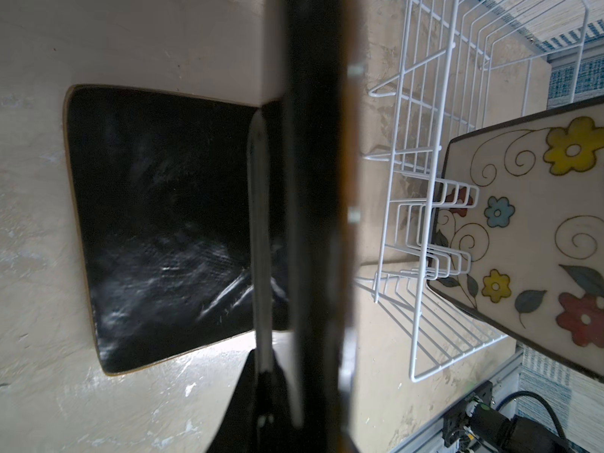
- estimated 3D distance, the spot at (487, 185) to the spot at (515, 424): 0.492 m.
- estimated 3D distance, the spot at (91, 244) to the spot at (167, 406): 0.162 m.
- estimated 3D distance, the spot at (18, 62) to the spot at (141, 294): 0.171 m.
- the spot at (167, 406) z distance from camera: 0.237 m.
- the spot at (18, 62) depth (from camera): 0.153 m.
